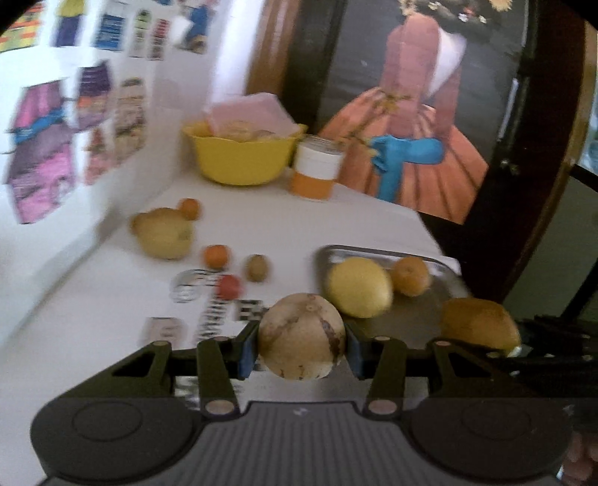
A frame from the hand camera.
If the camera faces along -z, as in OpenGL, which would have the larger z coordinate, the yellow lemon or the round tan striped fruit located at (302, 335)?
the round tan striped fruit
If the two vertical halves of the frame changed places, would the small orange located at (411, 276) be found to the left of the centre line?
yes
If you rescaled a life-size picture of the pear to the real size of the orange-white cup, would it get smaller?
no
The gripper is over the orange-white cup and must go to the pear. Which way across the image should it move, right or left?
right
Is this statement true or false: the orange-white cup is not to the right of the pear?
true
If the orange-white cup and the pear were slid sideways until both sat on one line of sight from the camera, which would block the view of the other, the orange-white cup or the pear?
the pear
